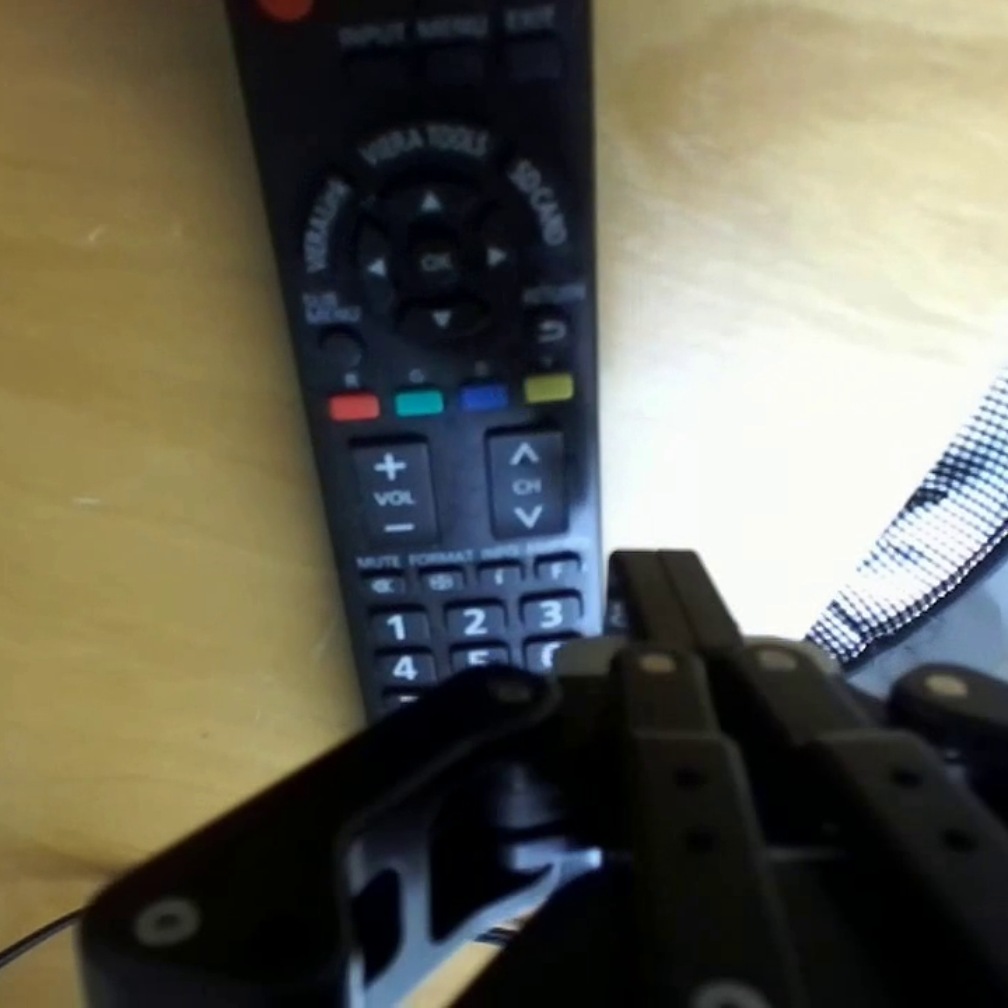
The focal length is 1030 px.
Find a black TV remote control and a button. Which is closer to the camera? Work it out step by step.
Black TV remote control: at (417, 95), depth ≈ 14.5 cm
Button: at (392, 471), depth ≈ 17.8 cm
Comparison: 14.5 < 17.8
Answer: black TV remote control
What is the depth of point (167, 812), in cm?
25.0
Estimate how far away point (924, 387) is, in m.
0.192
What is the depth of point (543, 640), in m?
0.195
